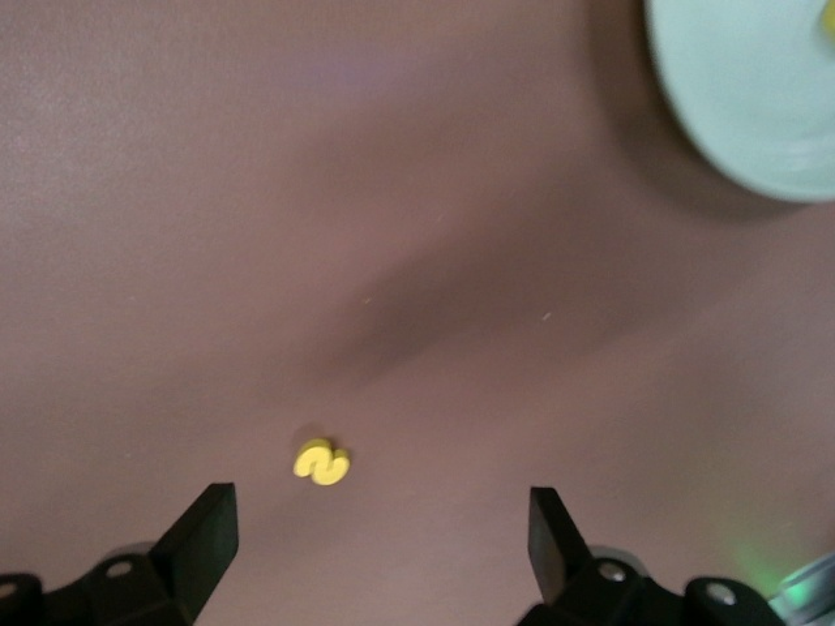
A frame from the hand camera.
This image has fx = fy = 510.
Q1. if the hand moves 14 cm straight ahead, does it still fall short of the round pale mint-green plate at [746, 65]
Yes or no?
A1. no

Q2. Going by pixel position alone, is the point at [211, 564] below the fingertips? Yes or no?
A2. yes

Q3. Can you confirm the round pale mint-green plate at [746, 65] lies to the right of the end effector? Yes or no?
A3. yes

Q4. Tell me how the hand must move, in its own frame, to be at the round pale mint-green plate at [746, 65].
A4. right: 15.4 cm, up: 16.1 cm and forward: 7.2 cm

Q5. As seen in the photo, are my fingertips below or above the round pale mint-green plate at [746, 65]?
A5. below

